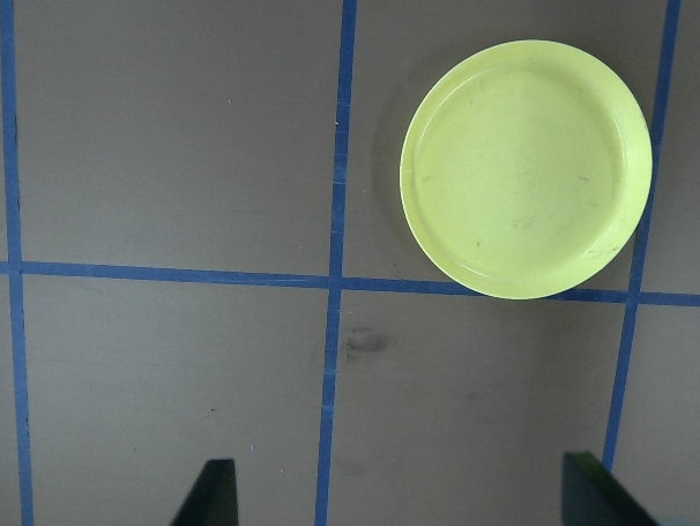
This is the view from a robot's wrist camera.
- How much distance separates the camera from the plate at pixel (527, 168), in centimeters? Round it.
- about 40 centimeters
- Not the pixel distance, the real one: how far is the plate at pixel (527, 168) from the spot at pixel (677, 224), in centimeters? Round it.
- about 13 centimeters
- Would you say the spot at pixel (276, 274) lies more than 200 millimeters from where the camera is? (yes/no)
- yes
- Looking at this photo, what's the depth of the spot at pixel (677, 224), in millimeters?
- about 412 millimeters
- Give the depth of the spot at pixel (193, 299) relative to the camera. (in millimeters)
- about 416 millimeters
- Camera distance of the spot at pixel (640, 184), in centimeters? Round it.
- about 39 centimeters
